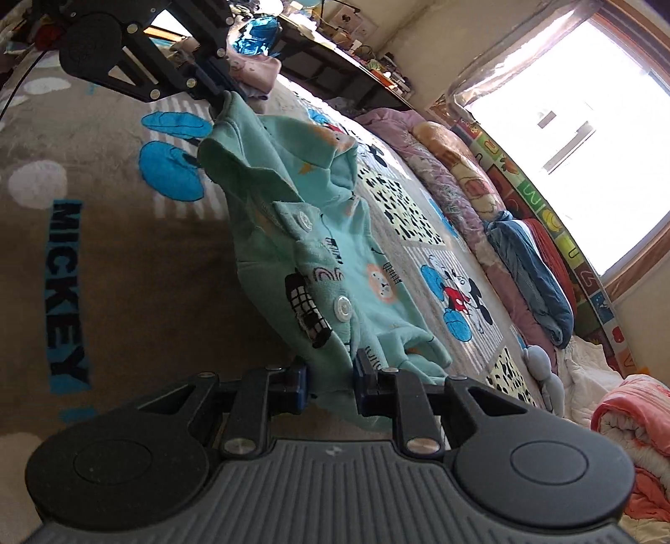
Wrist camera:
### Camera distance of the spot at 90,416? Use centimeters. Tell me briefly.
The estimated depth of the spot at 90,416 from the camera is 14.7 centimeters.

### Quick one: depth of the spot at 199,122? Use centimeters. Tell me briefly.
The range from the camera to the spot at 199,122 is 42.9 centimeters.

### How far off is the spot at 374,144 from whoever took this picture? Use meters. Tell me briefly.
The spot at 374,144 lies at roughly 1.109 meters from the camera.

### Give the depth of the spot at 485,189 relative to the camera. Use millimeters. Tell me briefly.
Along the camera's viewing axis, the spot at 485,189 is 1229 millimeters out.

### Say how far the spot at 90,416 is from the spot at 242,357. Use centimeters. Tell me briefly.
Taking depth into account, the spot at 90,416 and the spot at 242,357 are 14.0 centimeters apart.

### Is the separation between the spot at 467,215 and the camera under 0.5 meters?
No.

